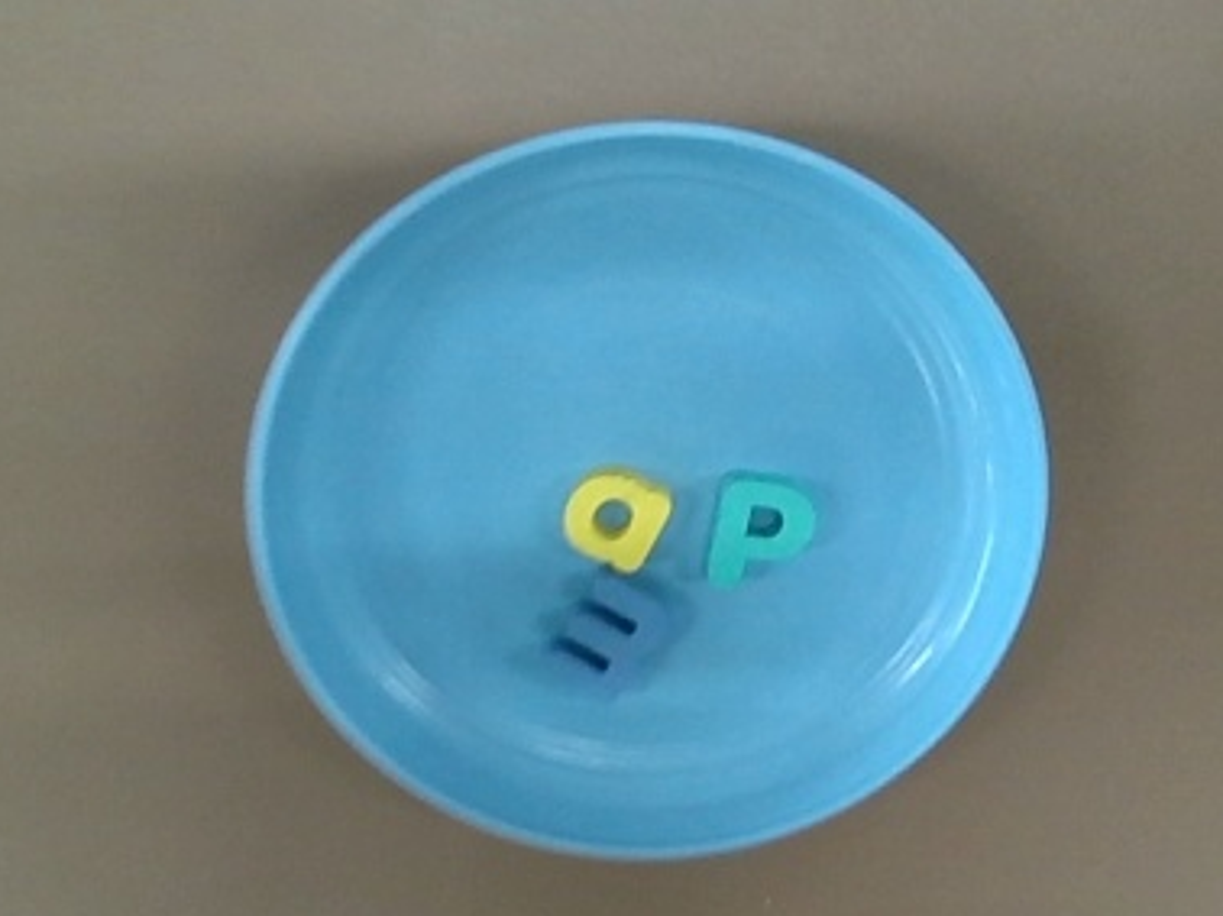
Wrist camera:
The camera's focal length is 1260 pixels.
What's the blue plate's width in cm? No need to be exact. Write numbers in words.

Twenty centimetres.

